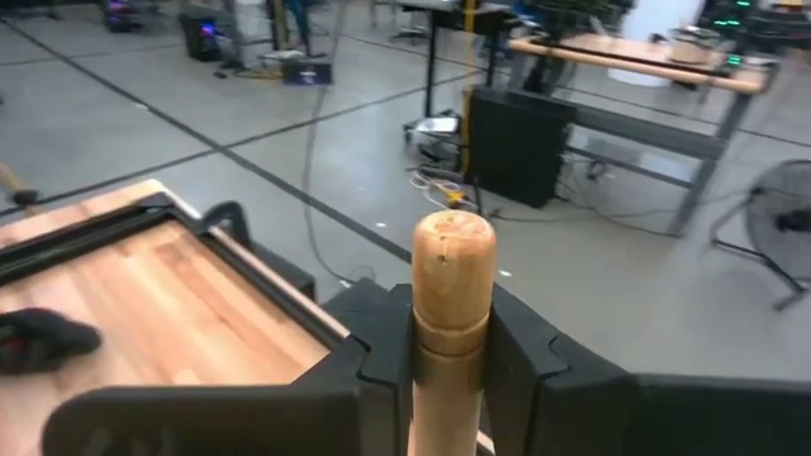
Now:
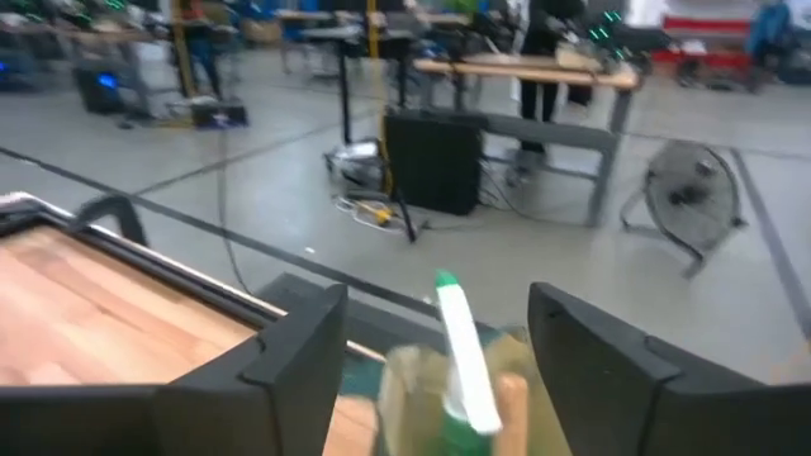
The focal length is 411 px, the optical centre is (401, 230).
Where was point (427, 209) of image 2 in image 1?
[501, 196]
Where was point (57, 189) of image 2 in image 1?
[163, 135]
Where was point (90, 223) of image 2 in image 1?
[211, 227]
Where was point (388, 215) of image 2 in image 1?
[460, 198]
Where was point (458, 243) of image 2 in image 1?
[526, 236]
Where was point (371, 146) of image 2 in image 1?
[451, 121]
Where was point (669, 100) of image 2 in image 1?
[803, 92]
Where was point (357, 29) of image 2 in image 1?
[454, 0]
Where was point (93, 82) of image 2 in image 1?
[195, 29]
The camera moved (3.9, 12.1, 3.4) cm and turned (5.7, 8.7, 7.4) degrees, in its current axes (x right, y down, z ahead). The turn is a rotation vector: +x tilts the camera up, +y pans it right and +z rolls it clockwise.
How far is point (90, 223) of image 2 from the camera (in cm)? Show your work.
Match in image 1: (211, 227)
Lens distortion: small
Without the rotation = (211, 227) rotated by (-5.7, -8.7, -7.4) degrees = (131, 301)
Disparity in y = 301 - 223 = 78 px
Pixels from centre = 301 - 230 = 71 px
Depth = (focal length · move down - pixels from centre · move ahead) / disparity = (411 · 12.1 - 71 · 3.4) / 78 = (4973.1 - 241.4) / 78 = 4731.7 / 78 = 60.7 cm
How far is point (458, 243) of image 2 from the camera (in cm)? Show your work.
Match in image 1: (526, 236)
Lens distortion: small
Without the rotation = (526, 236) rotated by (-5.7, -8.7, -7.4) degrees = (463, 264)
Disparity in y = 264 - 243 = 21 px
Pixels from centre = 264 - 230 = 34 px
Depth = (focal length · move down - pixels from centre · move ahead) / disparity = (411 · 12.1 - 34 · 3.4) / 21 = (4973.1 - 115.6) / 21 = 4857.5 / 21 = 231.3 cm
